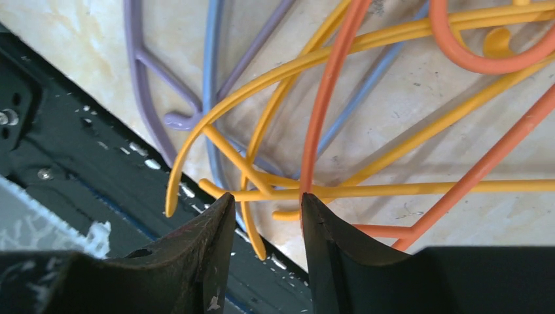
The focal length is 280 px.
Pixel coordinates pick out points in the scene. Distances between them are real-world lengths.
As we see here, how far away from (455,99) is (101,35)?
0.745 ft

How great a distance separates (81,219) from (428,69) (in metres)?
0.290

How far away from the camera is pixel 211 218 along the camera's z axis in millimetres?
104

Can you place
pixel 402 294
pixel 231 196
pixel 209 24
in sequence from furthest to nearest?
pixel 209 24, pixel 231 196, pixel 402 294

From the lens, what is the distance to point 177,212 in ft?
0.744

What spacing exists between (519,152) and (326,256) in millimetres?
153

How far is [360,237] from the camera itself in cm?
8.8

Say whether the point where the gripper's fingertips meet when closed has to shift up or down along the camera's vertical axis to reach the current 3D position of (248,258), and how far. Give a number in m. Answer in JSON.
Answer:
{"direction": "down", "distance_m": 0.060}

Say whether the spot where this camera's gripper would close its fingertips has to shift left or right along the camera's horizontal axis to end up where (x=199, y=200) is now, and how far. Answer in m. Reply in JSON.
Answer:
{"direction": "left", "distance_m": 0.057}

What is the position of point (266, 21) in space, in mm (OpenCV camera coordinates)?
(-7, -80, 165)

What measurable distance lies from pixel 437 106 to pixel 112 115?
0.728 ft

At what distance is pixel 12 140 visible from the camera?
8.86 inches

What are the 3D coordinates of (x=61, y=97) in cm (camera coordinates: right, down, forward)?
(-16.3, -4.7, 21.2)

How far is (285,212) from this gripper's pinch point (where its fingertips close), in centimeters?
5.8

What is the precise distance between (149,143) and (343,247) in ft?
0.593

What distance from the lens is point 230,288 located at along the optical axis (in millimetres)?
245

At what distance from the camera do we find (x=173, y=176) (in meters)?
0.179

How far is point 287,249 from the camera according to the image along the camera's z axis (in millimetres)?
220

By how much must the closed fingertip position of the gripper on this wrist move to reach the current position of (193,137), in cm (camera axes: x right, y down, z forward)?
(-4.5, -3.3, 1.6)

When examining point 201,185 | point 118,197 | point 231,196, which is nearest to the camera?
point 231,196

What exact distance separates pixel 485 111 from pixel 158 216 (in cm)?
23.9

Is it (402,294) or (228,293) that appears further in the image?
(228,293)

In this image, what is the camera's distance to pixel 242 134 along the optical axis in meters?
0.193

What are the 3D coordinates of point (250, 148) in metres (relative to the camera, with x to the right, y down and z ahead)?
(-0.017, -0.006, 0.176)

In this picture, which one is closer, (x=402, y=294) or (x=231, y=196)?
(x=402, y=294)

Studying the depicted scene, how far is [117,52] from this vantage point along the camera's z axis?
191mm

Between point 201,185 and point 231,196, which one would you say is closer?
point 231,196
